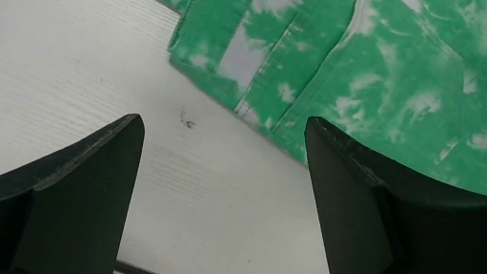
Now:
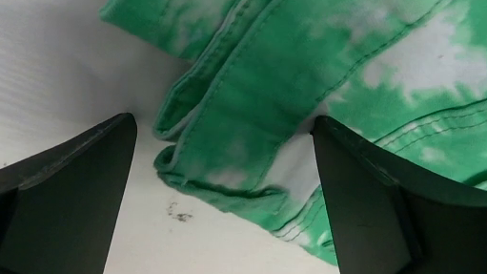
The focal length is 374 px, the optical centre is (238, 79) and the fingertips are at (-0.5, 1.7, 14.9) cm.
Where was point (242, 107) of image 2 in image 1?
[203, 25]
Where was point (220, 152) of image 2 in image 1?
[195, 46]
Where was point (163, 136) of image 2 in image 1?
[172, 49]
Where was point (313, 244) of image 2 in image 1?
[262, 124]
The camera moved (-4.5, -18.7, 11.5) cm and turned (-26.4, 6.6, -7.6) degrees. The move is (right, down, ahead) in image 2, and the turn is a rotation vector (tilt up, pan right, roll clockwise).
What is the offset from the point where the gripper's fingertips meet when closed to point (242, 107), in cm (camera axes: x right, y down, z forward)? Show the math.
In image 1: (203, 25)
Lens distortion: small
Without the rotation = (203, 25) rotated by (26.4, -6.6, 7.6) degrees = (169, -191)
Parallax in y = -191 − 107 = -298 px
Pixels from centre = -191 − 79 = -270 px
Depth = (focal length × move down − pixels from centre × move ahead) ÷ parallax = (374 × (-18.7) − (-270) × 11.5) ÷ (-298) = (-6993.8 − (-3105)) ÷ (-298) = -3888.8 ÷ (-298) = 13.0 cm
Right of the camera = (x − centre x) × depth ÷ focal length = (242 − 238) × 13.0 ÷ 374 = 0.1 cm
Down from the camera = (y − centre y) × depth ÷ focal length = (107 − 79) × 13.0 ÷ 374 = 1.0 cm
From the fingertips = (right, down, depth) − fingertips = (0.1, 1.0, 13.0) − (-0.5, 1.7, 14.9) = (0.6, -0.7, -1.9) cm
Between the fingers? no
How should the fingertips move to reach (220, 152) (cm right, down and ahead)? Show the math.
In image 1: (195, 46)
Lens distortion: small
Without the rotation = (195, 46) rotated by (26.4, -6.6, 7.6) degrees = (157, -163)
Parallax in y = -163 − 152 = -315 px
Pixels from centre = -163 − 79 = -242 px
Depth = (focal length × move down − pixels from centre × move ahead) ÷ parallax = (374 × (-18.7) − (-242) × 11.5) ÷ (-315) = (-6993.8 − (-2783)) ÷ (-315) = -4210.8 ÷ (-315) = 13.4 cm
Right of the camera = (x − centre x) × depth ÷ focal length = (220 − 238) × 13.4 ÷ 374 = -0.6 cm
Down from the camera = (y − centre y) × depth ÷ focal length = (152 − 79) × 13.4 ÷ 374 = 2.6 cm
From the fingertips = (right, down, depth) − fingertips = (-0.6, 2.6, 13.4) − (-0.5, 1.7, 14.9) = (-0.1, 0.9, -1.5) cm
Between the fingers? yes
